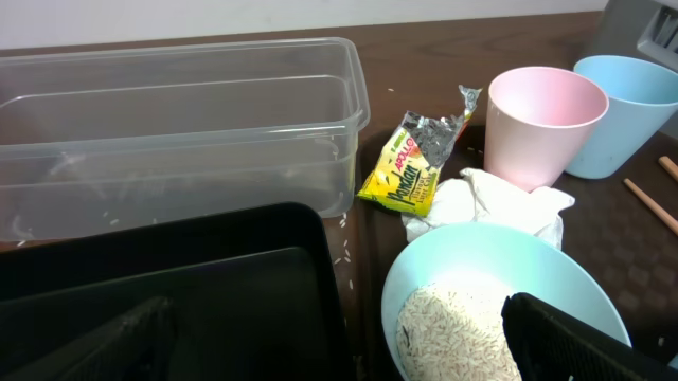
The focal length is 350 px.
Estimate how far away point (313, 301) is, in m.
0.23
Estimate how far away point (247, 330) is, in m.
0.22
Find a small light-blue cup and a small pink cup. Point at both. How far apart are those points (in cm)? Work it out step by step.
Small light-blue cup: pixel (639, 84), depth ≈ 28.1 cm
Small pink cup: pixel (549, 105), depth ≈ 27.5 cm
Offset across the image ≈ 8.0 cm
Depth offset = 28.1 - 27.5 = 0.6 cm
Total distance = √(offset across the image² + depth offset²) = √(8.0² + 0.6²) = 8.0 cm
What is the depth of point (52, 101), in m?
0.31
